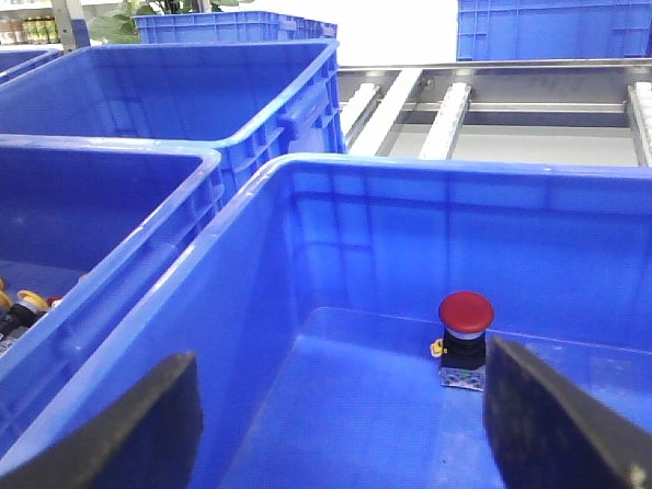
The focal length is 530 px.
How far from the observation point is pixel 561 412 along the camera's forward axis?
8.4 centimetres

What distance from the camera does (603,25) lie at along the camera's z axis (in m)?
1.043

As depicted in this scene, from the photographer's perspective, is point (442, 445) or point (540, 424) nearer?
point (540, 424)

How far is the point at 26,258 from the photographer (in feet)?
2.042

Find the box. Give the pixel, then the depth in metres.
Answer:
[444,169], 0.377 metres

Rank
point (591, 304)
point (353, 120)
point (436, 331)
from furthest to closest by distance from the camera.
point (353, 120)
point (436, 331)
point (591, 304)

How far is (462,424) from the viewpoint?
38.6 centimetres

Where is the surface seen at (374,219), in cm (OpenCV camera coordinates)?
(3.8, -2.0, 42.4)

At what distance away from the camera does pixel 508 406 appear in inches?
4.03

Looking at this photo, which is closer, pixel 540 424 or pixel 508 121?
pixel 540 424

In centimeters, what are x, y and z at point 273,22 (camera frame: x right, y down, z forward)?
(-13.8, -58.2, 141.5)

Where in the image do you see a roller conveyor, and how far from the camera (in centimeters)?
[510, 98], 91.5 centimeters

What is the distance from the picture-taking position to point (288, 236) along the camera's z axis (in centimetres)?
44.2

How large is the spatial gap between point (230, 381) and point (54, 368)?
0.372 feet

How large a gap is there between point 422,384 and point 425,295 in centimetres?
7.4

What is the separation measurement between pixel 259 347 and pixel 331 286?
0.101m

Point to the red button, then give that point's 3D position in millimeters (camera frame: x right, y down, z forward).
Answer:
(466,313), at (98, 48, 374)

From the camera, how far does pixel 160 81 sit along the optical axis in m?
0.794

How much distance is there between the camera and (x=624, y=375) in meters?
0.396
